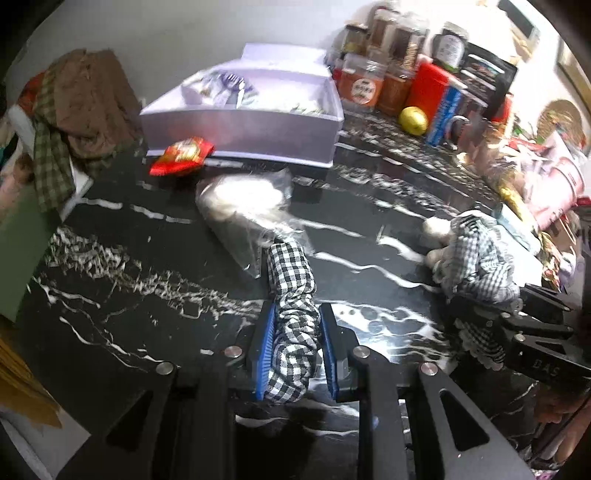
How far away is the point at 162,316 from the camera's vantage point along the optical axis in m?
0.12

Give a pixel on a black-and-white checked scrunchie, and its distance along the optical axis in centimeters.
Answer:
[294, 295], 11.5 centimeters

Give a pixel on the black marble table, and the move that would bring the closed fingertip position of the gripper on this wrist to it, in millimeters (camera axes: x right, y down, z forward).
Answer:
(148, 259), offset (-111, -28, 16)

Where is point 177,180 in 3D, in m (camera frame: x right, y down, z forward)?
(-0.116, -0.069, 0.197)

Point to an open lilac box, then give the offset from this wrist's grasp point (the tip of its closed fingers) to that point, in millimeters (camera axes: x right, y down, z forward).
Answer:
(240, 129), offset (-54, -156, 71)

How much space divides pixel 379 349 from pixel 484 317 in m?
0.08

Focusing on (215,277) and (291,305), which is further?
(215,277)

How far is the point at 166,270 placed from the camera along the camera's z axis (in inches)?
5.66

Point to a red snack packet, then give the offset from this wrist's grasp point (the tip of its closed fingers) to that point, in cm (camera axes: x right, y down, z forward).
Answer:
[183, 155], offset (-9.7, -11.7, 3.7)

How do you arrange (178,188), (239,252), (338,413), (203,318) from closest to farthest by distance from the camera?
1. (338,413)
2. (203,318)
3. (239,252)
4. (178,188)

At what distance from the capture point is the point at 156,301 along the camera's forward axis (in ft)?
0.42

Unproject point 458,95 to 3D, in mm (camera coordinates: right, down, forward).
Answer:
(276, -261, 237)

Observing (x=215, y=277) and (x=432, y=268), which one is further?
(x=432, y=268)

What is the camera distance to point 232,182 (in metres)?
0.16

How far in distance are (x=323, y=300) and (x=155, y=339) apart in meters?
0.11

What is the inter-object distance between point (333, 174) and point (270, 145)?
7.3 cm

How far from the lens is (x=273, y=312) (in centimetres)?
10.7

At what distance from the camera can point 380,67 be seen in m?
0.29

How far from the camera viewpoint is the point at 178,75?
519 millimetres

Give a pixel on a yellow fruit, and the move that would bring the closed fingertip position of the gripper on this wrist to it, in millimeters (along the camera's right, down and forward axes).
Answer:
[413,120], offset (211, -266, 186)

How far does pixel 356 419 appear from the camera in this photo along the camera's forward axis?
10.5 cm

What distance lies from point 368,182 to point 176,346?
0.23 m
